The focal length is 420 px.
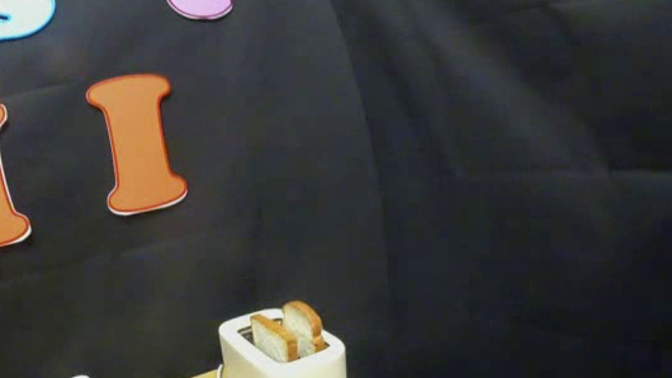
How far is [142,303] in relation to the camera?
687 millimetres

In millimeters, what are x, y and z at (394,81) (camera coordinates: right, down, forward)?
(146, -276, 896)

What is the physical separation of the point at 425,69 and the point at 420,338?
67.9cm

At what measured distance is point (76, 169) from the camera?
0.63 metres

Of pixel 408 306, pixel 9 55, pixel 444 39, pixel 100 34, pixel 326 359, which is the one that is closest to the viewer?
pixel 326 359

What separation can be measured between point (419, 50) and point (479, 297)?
23.17 inches

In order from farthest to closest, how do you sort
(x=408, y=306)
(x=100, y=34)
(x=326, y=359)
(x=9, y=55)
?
(x=408, y=306) > (x=100, y=34) > (x=9, y=55) > (x=326, y=359)

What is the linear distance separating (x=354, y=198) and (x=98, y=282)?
615mm

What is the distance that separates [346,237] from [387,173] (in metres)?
0.20

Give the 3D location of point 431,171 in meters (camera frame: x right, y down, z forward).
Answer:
(0.208, -0.046, 0.858)

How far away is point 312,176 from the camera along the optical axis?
3.029 feet

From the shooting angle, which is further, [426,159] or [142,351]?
[426,159]

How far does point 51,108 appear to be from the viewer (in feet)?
1.99

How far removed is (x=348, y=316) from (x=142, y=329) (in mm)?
501

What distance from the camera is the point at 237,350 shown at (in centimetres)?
49.8

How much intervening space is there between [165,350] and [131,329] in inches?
3.66

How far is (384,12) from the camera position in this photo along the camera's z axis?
87.3cm

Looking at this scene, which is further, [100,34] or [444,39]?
[444,39]

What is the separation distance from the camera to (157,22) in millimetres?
741

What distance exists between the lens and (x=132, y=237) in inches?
27.01

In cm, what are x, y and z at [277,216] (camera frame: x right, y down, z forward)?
(-12.7, 6.7, 87.0)

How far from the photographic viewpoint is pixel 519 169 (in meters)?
0.71
